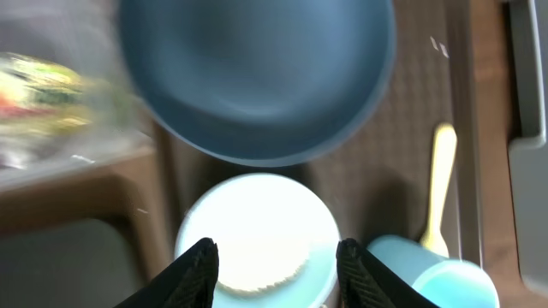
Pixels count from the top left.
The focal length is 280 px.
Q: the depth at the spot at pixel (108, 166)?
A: 0.231 metres.
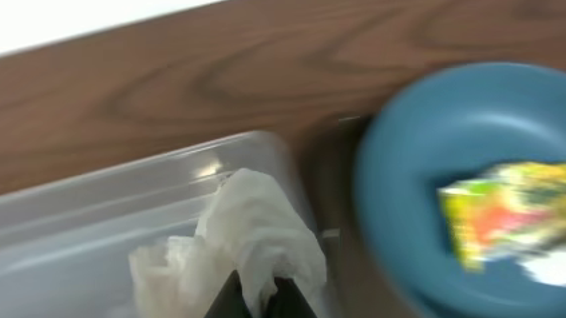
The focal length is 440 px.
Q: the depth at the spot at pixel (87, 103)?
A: 0.392 metres.
